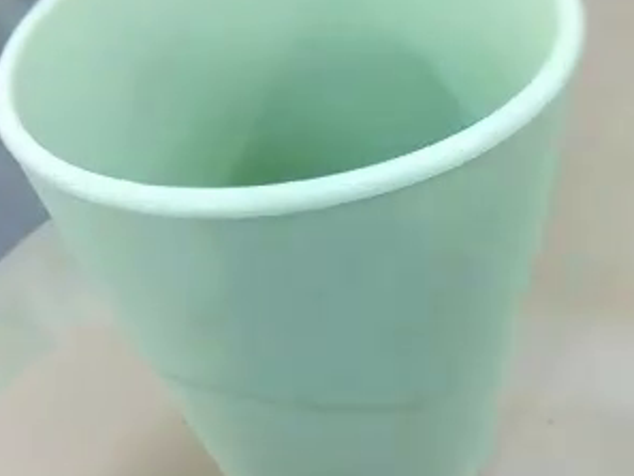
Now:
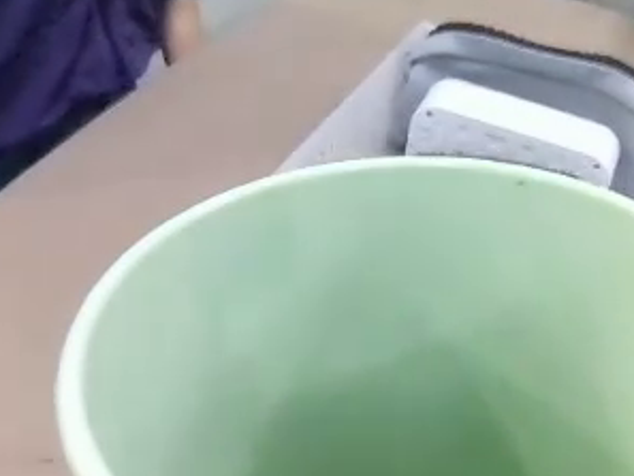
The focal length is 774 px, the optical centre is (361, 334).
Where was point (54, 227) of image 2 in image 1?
[596, 22]
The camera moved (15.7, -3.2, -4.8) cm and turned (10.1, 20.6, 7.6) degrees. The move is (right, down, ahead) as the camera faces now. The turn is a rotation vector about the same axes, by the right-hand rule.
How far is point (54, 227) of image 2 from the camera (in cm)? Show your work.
Match in image 1: (596, 22)
Lens distortion: too large to triangulate
Depth by eye: about 45.9 cm
